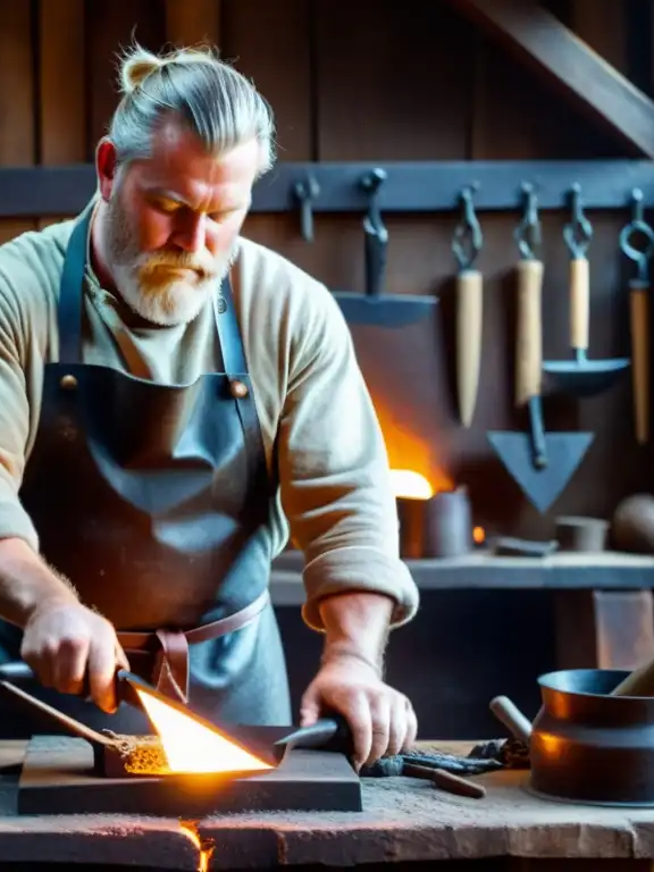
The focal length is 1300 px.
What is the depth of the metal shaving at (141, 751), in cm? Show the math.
Edge pixels: (103, 754), (165, 754)
Actual size ≈ 8.6 cm
Apparent size = 165 - 103 = 62 px
Distance = focal length × actual size / apparent size = 1300 × 8.6 / 62 = 180.3 cm
